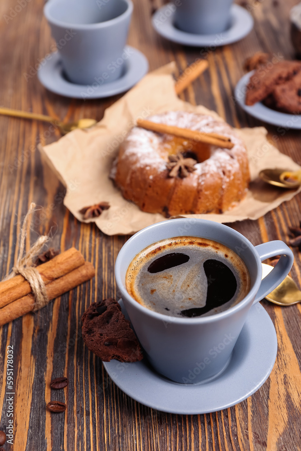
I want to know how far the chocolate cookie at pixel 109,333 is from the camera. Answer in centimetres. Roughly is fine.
40 cm.
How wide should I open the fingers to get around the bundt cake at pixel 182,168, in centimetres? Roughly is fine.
12 cm.
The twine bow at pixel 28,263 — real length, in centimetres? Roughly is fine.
8 cm.
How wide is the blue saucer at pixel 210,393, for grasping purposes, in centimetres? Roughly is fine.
9 cm.
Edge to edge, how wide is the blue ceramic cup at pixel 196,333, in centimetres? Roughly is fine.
10 cm.
